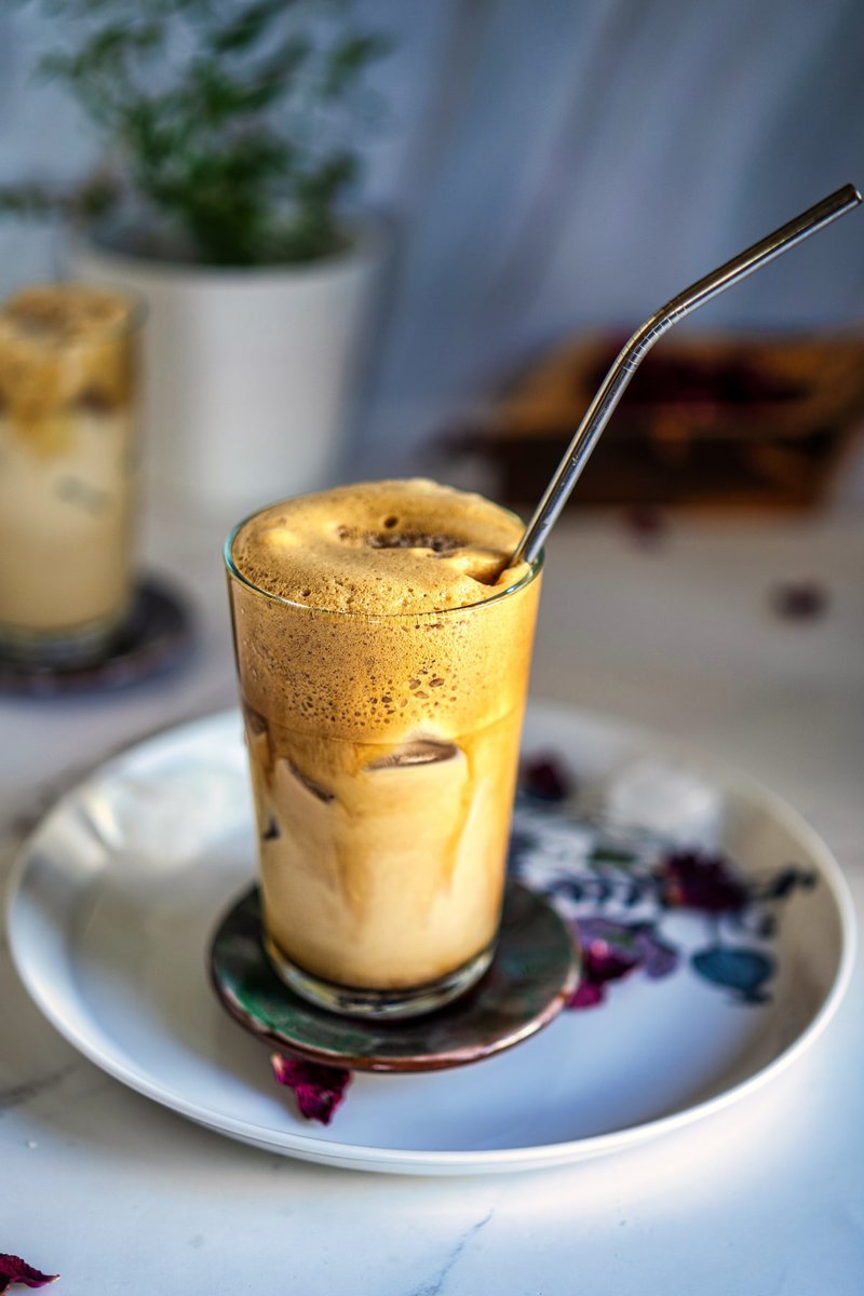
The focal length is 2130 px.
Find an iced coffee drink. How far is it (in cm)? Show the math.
Position in the image: (382, 732)
Edge pixels: (382, 484), (382, 1012)
Apparent span = 1012 − 484 = 528 px
Real span ≈ 13.5 cm
Distance = focal length × real span ÷ apparent span = 2130 × 13.5 ÷ 528 = 54.5 cm
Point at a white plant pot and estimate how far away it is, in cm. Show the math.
Position in the image: (247, 369)
Edge pixels: (212, 510), (273, 268)
Apparent span = √((273 − 212)² + (510 − 268)²) = 250 px
Real span ≈ 10.5 cm
Distance = focal length × real span ÷ apparent span = 2130 × 10.5 ÷ 250 = 89.5 cm
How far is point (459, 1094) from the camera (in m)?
0.553
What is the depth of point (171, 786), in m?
0.672
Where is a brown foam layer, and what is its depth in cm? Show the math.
Position in the image: (380, 549)
Edge pixels: (232, 551), (514, 545)
Apparent span = √((514 − 232)² + (551 − 545)²) = 282 px
Real span ≈ 7.1 cm
Distance = focal length × real span ÷ apparent span = 2130 × 7.1 ÷ 282 = 53.6 cm
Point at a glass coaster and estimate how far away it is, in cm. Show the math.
Position in the image: (413, 1041)
Edge pixels: (223, 1002), (572, 989)
Apparent span = √((572 − 223)² + (1002 − 989)²) = 349 px
Real span ≈ 9.4 cm
Distance = focal length × real span ÷ apparent span = 2130 × 9.4 ÷ 349 = 57.4 cm
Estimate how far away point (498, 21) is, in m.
0.906
